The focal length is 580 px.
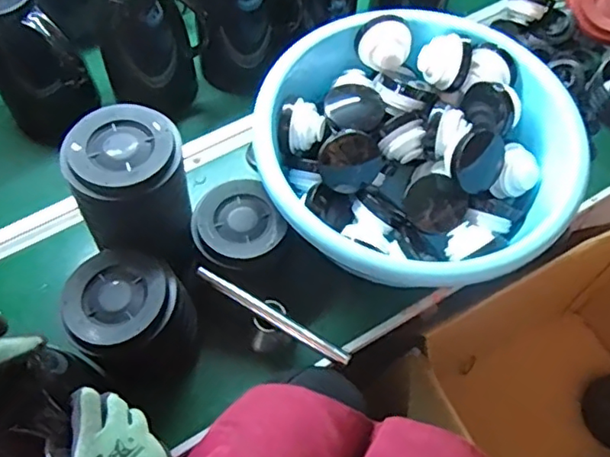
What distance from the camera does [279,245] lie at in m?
0.676

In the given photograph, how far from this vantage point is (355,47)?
29.95 inches

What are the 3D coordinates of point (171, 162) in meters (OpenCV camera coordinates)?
(-0.137, -0.068, 0.581)

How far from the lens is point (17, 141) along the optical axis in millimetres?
730

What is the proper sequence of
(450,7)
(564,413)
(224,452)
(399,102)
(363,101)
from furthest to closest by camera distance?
1. (564,413)
2. (450,7)
3. (363,101)
4. (399,102)
5. (224,452)

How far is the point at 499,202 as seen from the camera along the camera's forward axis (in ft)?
2.427

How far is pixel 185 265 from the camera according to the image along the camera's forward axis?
0.712 meters

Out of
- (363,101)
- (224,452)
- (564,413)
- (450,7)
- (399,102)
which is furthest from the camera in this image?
(564,413)

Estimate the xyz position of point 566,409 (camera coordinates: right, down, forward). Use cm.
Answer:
(45.8, 31.8, 105.2)

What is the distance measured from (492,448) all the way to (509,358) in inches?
6.21

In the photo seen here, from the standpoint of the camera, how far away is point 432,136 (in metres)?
0.732

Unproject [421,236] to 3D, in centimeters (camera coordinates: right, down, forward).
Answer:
(14.8, 0.9, 75.2)

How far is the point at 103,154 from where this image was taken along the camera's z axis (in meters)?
0.574

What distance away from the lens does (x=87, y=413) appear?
0.460m

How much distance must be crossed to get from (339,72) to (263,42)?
0.121 m

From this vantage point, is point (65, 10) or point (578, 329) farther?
point (578, 329)

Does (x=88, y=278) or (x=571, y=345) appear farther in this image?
(x=571, y=345)

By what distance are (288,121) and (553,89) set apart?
1.060ft

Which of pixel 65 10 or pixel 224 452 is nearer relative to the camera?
pixel 224 452

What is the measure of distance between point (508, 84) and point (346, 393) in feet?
1.404

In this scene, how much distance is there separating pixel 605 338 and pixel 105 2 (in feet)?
3.193

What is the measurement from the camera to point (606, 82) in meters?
0.844

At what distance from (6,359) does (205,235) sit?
0.924 feet
